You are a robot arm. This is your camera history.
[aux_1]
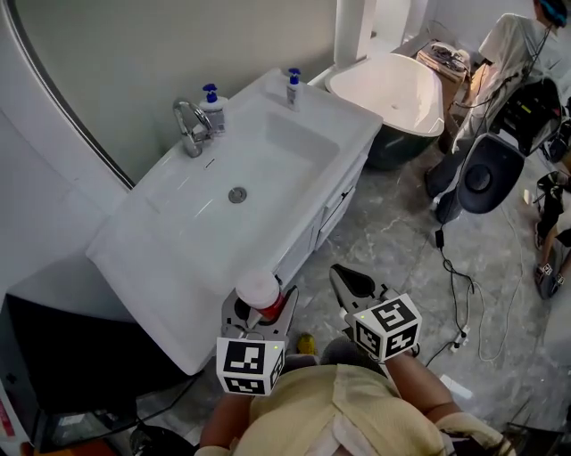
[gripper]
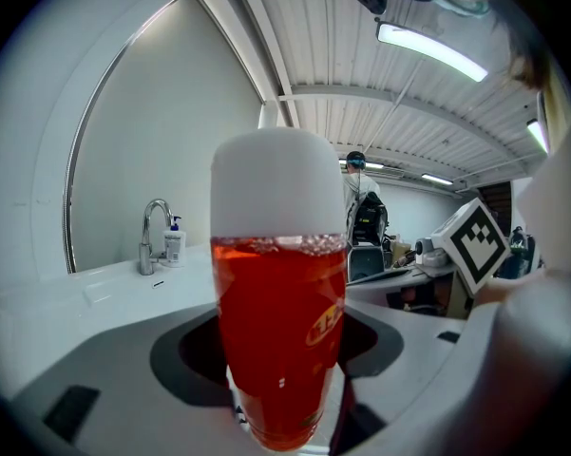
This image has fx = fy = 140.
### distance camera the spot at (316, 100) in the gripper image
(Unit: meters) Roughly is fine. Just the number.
1.7

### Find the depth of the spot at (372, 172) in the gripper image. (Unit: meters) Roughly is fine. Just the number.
3.3

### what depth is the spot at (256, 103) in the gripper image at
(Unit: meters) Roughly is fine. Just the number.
1.3

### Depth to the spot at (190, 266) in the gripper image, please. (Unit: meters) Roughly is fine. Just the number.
0.5

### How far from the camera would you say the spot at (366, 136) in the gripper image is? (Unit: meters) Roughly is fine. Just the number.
2.4

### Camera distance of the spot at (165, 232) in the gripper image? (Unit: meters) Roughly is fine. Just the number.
0.4

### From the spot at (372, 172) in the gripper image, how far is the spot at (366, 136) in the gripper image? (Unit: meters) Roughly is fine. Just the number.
1.2

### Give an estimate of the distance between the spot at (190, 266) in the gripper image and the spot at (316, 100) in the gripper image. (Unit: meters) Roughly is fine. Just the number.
2.5

